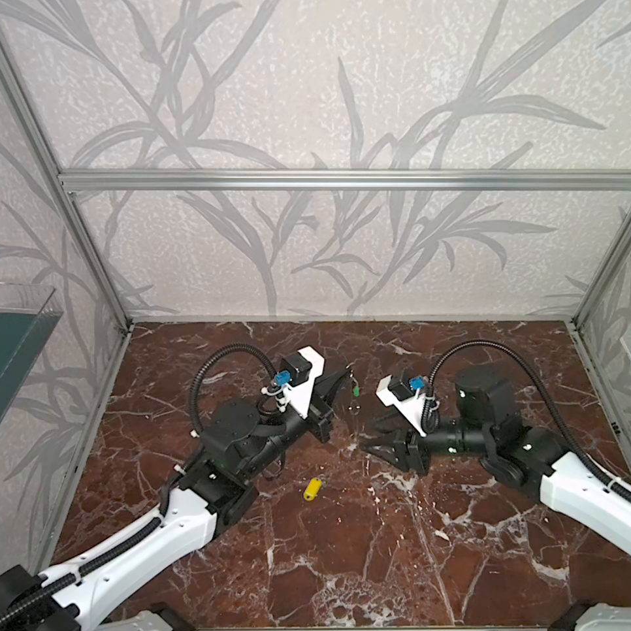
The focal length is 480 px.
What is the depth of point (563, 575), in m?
0.844
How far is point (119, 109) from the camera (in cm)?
87.3
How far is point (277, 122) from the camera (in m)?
0.901
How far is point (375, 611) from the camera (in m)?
0.806
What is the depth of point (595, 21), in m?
0.781
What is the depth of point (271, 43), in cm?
79.9
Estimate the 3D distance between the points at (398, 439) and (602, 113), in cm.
73.6
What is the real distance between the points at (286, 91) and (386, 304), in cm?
55.9
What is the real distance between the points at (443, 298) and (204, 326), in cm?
61.7
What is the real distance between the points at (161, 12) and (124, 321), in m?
0.709
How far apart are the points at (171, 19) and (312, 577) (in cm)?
95.4
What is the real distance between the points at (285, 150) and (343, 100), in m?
0.144
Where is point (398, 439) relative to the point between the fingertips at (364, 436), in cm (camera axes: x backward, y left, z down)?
7.6, -4.1, -0.7
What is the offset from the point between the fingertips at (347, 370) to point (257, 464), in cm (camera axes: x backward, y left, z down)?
7.9, 11.9, 12.0
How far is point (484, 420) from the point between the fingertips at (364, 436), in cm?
19.3
